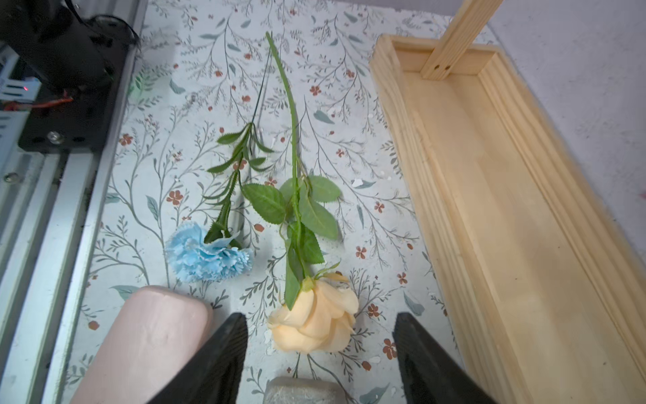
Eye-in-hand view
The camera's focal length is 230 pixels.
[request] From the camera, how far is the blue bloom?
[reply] 18.2 centimetres
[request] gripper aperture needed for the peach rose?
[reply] 7.0 centimetres
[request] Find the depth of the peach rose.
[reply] 17.7 centimetres
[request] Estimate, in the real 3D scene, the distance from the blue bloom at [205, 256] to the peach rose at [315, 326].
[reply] 10.2 centimetres
